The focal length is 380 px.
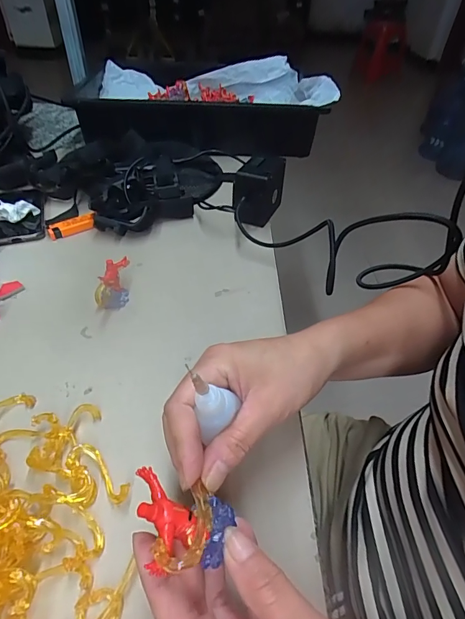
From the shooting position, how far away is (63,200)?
0.57 metres

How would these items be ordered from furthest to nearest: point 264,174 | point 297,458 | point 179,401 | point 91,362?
point 264,174 → point 91,362 → point 297,458 → point 179,401

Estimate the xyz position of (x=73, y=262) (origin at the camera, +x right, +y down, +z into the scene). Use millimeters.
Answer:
(-195, -58, 465)

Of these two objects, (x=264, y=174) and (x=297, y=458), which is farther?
(x=264, y=174)

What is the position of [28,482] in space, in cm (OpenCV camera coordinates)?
(-14.7, 12.5, 27.0)

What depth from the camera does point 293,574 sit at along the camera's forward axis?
24.2 centimetres

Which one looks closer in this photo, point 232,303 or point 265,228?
point 232,303

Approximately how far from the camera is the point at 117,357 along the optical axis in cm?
36.0

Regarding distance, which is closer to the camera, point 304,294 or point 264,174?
point 264,174

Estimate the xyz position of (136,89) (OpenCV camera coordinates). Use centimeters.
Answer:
(-21.6, -49.5, 86.5)

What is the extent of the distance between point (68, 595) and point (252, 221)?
450 millimetres

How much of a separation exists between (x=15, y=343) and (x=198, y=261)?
0.723 feet

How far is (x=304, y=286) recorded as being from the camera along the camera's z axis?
4.423ft

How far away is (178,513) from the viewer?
0.19 metres

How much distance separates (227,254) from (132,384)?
0.721 feet

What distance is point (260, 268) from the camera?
1.509 ft

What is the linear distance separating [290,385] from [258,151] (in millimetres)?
570

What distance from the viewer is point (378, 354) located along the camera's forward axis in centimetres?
31.2

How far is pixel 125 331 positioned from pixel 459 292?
12.25 inches

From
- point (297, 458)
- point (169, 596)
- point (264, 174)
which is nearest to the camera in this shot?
point (169, 596)

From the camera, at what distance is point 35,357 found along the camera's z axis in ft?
1.17

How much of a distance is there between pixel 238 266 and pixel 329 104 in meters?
0.39

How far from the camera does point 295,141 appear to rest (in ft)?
2.28
